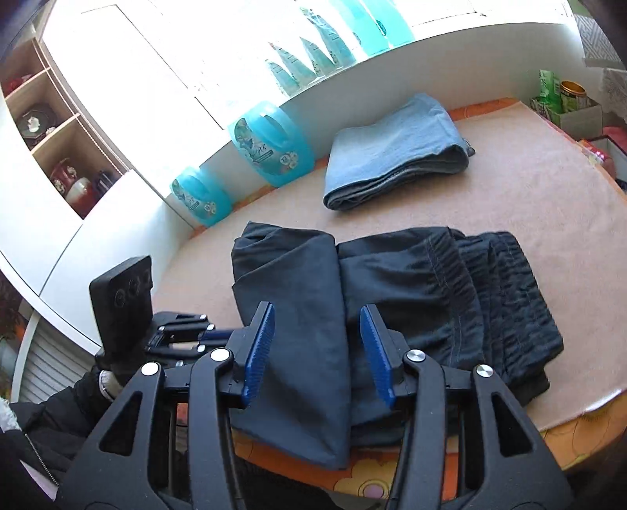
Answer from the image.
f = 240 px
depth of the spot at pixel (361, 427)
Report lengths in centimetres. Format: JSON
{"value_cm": 15.4}
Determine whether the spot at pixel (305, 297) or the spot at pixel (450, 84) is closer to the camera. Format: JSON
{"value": "spot at pixel (305, 297)"}
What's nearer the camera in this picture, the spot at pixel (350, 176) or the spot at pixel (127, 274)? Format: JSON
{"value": "spot at pixel (127, 274)"}
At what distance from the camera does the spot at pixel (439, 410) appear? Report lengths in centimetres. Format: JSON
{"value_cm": 4.9}
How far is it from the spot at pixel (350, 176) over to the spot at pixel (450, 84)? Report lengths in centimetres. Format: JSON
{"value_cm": 36.4}
